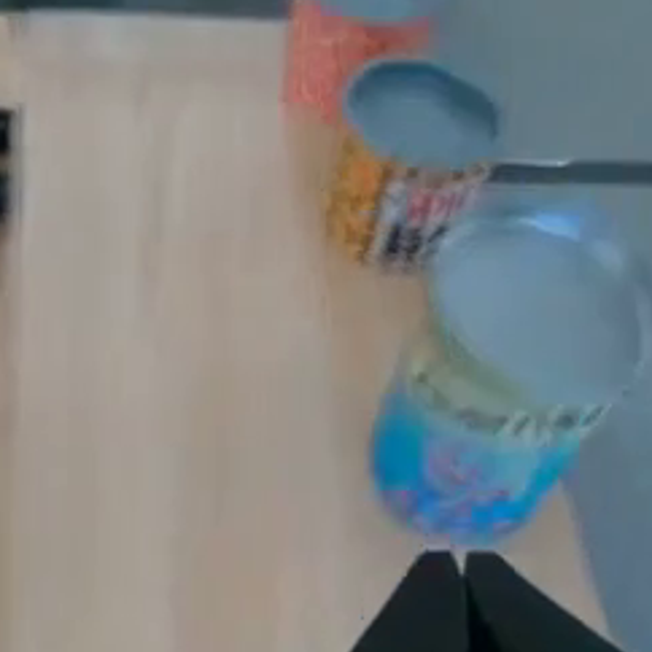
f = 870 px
<question>For my lab report, what is the width of the can at (421, 146)? Answer in a sentence.</question>
<answer>The real-world width of the can at (421, 146) is close to 6 centimetres.</answer>
<question>How long is the can at (421, 146) from one end to the other? Answer in a sentence.</question>
<answer>The span of the can at (421, 146) along its longest direction is 8 centimetres.</answer>
